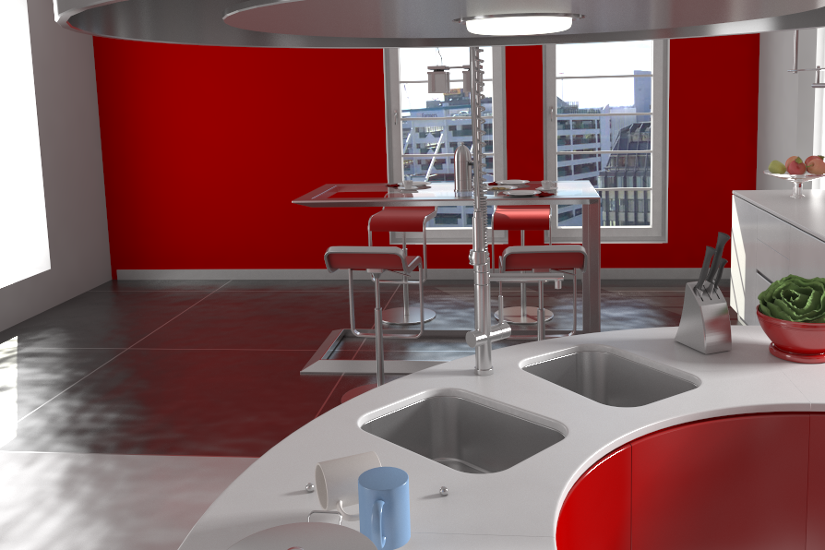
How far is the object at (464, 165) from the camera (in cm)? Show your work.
Edges: (463, 143), (463, 194)
Real span ≈ 30.3 cm
Span in pixels = 194 - 143 = 51 px
Focal length ≈ 820 px
Distance from the camera = focal length * real span / span in pixels = 820 * 30.3 / 51 = 487.2 cm
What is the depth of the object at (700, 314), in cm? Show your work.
Edges: (691, 282), (691, 348)
Real span ≈ 18.0 cm
Span in pixels = 348 - 282 = 66 px
Distance from the camera = focal length * real span / span in pixels = 820 * 18.0 / 66 = 223.6 cm
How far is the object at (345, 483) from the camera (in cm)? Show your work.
Edges: (350, 455), (350, 520)
Real span ≈ 11.1 cm
Span in pixels = 520 - 455 = 65 px
Distance from the camera = focal length * real span / span in pixels = 820 * 11.1 / 65 = 140.0 cm
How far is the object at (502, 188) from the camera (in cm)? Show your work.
Edges: (488, 185), (517, 188)
Real span ≈ 17.3 cm
Span in pixels = sqrt((517 - 488)^2 + (188 - 185)^2) = 29 px
Distance from the camera = focal length * real span / span in pixels = 820 * 17.3 / 29 = 489.2 cm
